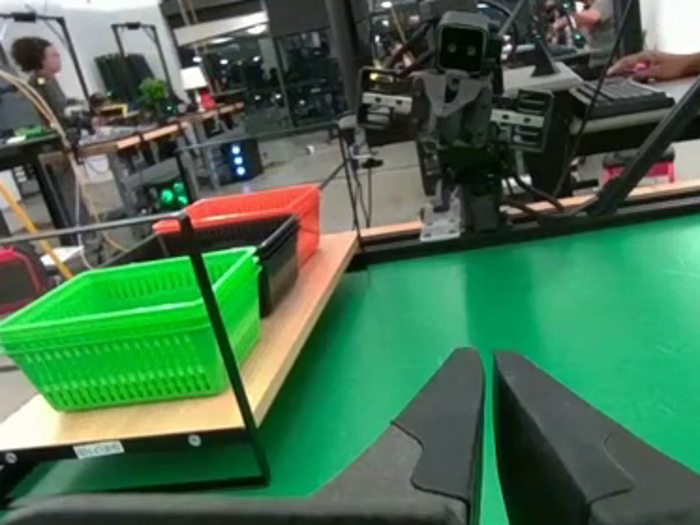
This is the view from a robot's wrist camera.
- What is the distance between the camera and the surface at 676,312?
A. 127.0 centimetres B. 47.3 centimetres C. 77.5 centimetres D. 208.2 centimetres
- B. 47.3 centimetres
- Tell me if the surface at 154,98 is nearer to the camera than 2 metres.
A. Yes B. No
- B. No
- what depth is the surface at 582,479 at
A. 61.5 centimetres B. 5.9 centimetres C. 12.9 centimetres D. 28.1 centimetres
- B. 5.9 centimetres
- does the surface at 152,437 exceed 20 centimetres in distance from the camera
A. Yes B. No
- A. Yes
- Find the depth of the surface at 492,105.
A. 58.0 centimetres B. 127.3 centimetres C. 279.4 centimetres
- A. 58.0 centimetres
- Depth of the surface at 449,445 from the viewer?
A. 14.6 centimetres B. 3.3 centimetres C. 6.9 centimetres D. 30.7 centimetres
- C. 6.9 centimetres
